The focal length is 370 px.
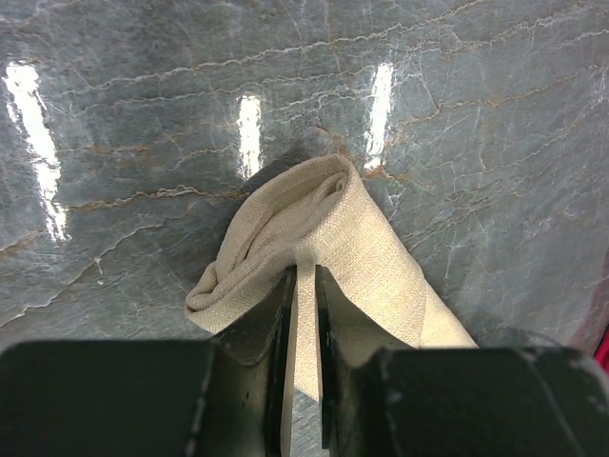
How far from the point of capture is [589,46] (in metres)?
0.190

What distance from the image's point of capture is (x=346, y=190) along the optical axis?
13.6 centimetres

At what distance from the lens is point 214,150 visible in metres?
0.135

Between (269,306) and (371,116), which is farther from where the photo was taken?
(371,116)

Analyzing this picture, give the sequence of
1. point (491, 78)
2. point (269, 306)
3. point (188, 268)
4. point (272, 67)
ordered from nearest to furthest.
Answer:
point (269, 306), point (272, 67), point (188, 268), point (491, 78)

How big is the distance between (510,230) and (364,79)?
14.6 cm

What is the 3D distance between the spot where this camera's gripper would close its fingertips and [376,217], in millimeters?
37

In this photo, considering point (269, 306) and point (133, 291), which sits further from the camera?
point (133, 291)

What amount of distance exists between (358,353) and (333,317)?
2.4 centimetres

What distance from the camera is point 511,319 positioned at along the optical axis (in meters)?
0.281

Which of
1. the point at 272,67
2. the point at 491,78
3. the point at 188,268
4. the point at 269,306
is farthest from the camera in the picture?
the point at 491,78

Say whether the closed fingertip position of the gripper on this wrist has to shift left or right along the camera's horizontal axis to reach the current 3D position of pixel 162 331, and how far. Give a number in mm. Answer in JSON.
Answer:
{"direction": "left", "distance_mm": 62}

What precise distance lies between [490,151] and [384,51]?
86mm

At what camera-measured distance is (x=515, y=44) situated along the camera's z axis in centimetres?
17.0

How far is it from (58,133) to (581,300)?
38.5 cm

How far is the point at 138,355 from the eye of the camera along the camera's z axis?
33mm

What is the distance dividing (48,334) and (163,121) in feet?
0.300

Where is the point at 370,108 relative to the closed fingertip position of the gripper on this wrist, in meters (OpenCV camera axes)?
(0.027, -0.069, 0.004)

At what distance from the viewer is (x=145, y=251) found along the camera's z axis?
140mm

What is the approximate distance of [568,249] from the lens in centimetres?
27.2

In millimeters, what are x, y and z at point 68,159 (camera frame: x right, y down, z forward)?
(-77, -22, 117)

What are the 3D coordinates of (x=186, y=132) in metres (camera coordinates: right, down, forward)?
(-0.042, -0.034, 0.128)

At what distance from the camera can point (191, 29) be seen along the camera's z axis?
0.116 meters

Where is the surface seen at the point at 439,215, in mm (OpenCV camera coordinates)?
(69, -8, 198)

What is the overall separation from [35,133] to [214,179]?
2.20 inches

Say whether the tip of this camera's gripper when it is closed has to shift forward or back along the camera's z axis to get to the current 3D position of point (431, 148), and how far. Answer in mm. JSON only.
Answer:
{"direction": "forward", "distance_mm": 27}
